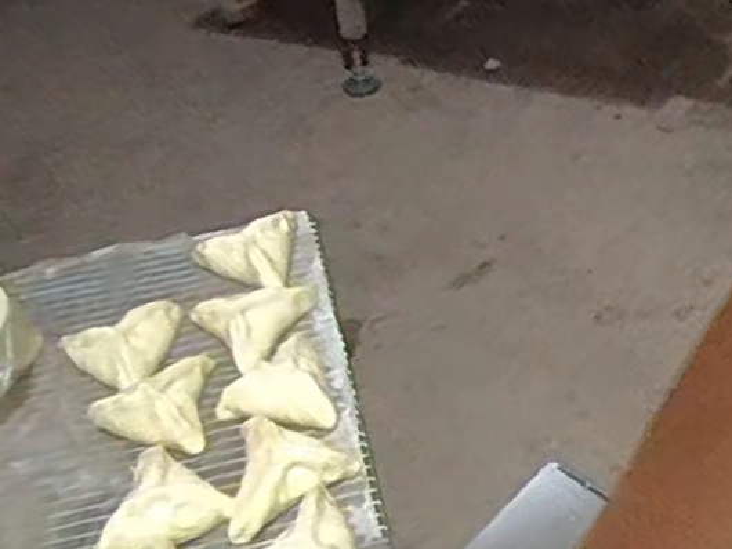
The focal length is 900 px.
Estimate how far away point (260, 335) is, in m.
0.85
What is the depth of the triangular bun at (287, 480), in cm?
72.4
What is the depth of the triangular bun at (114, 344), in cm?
84.9
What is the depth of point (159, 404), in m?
0.77
